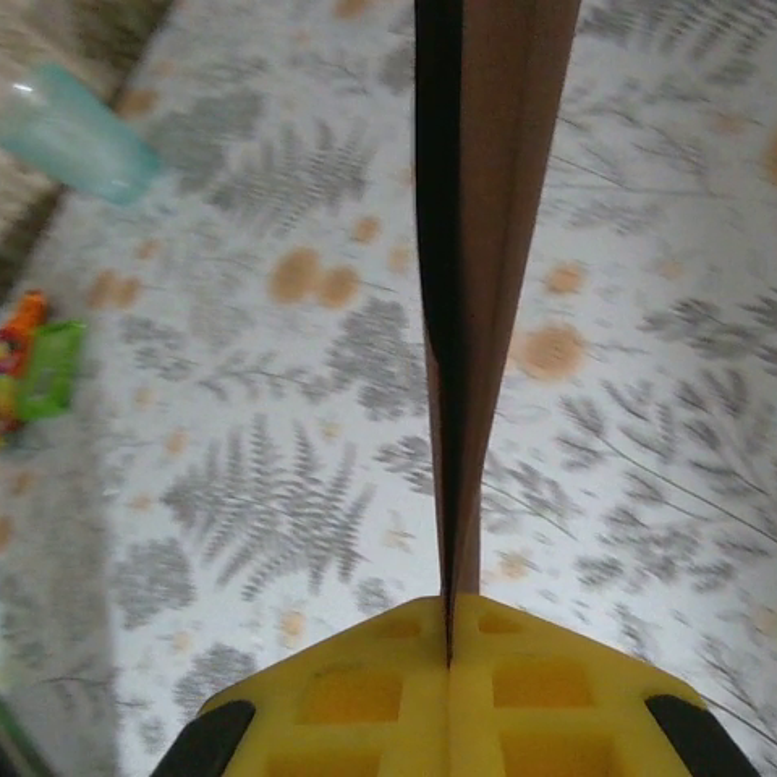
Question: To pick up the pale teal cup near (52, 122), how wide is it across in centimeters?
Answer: It measures about 7.0 cm.

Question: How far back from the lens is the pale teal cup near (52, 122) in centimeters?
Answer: Depth: 46.7 cm.

